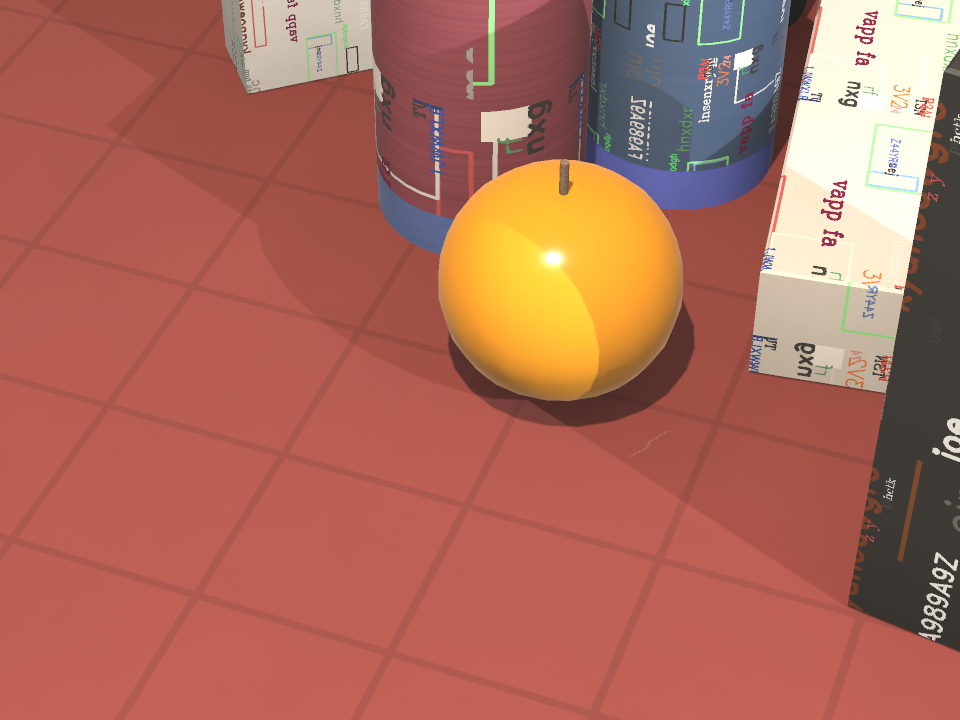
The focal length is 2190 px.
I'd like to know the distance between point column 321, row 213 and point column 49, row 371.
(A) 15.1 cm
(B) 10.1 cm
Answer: (B) 10.1 cm
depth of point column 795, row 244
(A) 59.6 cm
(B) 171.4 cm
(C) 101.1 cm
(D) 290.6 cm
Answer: (A) 59.6 cm
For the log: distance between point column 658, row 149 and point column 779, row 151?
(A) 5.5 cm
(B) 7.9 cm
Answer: (A) 5.5 cm
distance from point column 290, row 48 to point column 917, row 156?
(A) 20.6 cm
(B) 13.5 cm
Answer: (A) 20.6 cm
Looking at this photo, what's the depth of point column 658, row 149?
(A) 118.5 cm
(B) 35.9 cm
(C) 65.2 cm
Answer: (C) 65.2 cm
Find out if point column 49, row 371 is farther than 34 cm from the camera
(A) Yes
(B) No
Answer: (A) Yes
